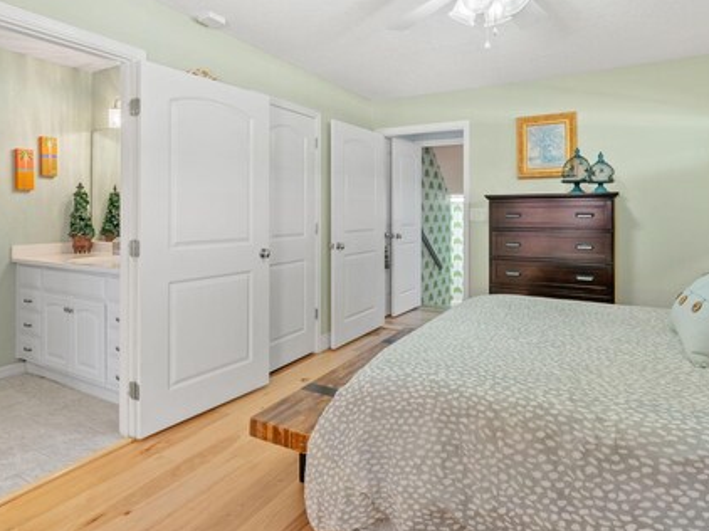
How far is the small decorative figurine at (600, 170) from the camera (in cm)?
328.9
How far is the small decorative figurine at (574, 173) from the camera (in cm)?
327.5
